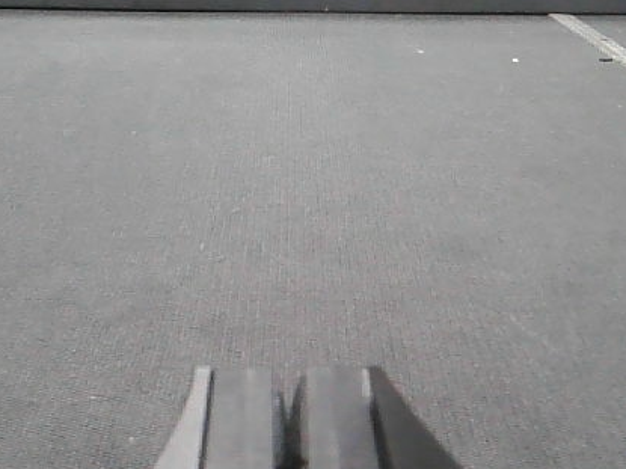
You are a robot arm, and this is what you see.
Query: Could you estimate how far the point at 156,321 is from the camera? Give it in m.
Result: Approximately 0.349 metres.
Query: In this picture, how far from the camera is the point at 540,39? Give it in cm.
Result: Maybe 82.5 centimetres.
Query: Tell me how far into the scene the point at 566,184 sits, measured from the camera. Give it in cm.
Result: I'd say 50.1 centimetres.
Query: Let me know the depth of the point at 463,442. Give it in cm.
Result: Depth: 29.0 centimetres.
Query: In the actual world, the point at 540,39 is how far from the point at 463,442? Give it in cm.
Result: It comes to 63.9 centimetres.
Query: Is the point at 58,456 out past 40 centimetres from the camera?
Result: No.
